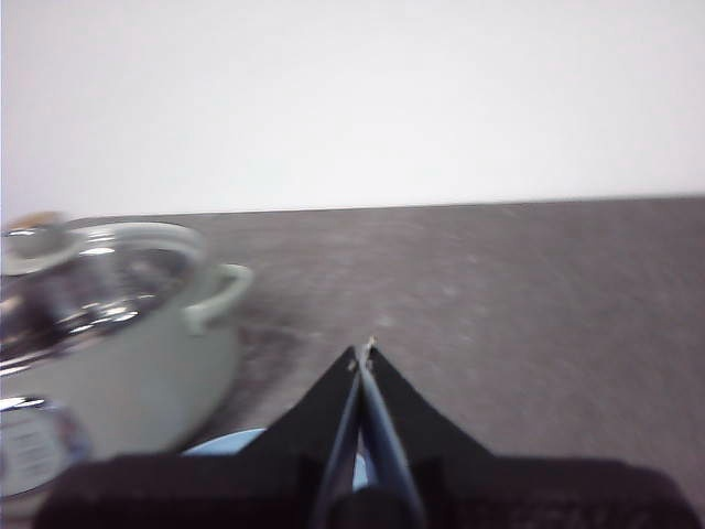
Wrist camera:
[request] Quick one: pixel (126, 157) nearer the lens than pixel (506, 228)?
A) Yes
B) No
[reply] B
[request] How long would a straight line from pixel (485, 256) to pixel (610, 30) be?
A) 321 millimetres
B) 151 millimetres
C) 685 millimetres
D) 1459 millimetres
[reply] A
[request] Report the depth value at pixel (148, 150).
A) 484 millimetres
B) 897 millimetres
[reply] B
